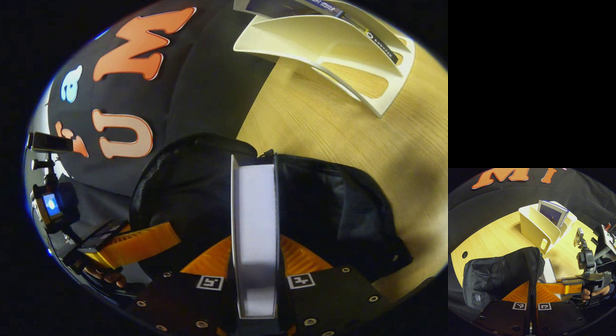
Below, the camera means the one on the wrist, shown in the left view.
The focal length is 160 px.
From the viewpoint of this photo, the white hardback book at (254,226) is 4.1 inches away.
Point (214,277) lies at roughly 2.7 inches from the camera.
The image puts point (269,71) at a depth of 17.8 inches.
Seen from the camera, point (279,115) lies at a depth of 15.4 inches.
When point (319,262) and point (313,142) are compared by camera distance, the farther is point (313,142).
